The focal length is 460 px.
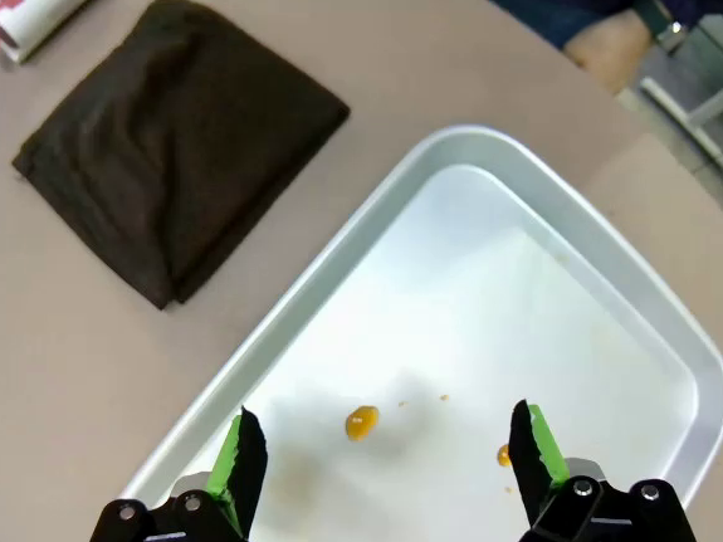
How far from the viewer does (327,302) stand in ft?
0.817

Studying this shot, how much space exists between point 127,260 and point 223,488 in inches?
6.93

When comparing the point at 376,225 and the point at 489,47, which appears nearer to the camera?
the point at 376,225

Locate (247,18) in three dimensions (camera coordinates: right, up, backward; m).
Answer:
(-0.081, 0.179, -0.286)

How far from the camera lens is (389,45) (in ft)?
0.962

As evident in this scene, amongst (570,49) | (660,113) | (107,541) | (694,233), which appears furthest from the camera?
(660,113)

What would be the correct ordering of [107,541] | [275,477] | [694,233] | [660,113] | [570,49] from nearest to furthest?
[107,541] → [275,477] → [694,233] → [570,49] → [660,113]

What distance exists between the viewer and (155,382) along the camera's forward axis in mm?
233

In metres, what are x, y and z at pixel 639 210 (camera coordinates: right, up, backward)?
(0.204, 0.046, -0.294)

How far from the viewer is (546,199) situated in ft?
0.893

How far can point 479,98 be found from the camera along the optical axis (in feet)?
0.963

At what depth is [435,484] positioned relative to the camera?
0.239 metres

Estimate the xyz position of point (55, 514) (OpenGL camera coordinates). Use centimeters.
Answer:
(-18.7, -14.7, -20.7)

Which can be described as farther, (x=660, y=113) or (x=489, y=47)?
(x=660, y=113)

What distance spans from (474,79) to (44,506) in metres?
0.399

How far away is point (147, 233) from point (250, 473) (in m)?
0.165

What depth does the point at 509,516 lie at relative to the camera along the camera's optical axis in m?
0.240

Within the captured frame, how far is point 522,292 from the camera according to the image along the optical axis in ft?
0.878

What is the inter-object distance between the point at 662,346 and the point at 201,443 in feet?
0.997

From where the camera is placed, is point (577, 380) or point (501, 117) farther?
point (501, 117)

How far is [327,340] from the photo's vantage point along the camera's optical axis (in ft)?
0.808

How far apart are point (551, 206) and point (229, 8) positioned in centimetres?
26.3

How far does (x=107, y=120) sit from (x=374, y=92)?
17.0 centimetres
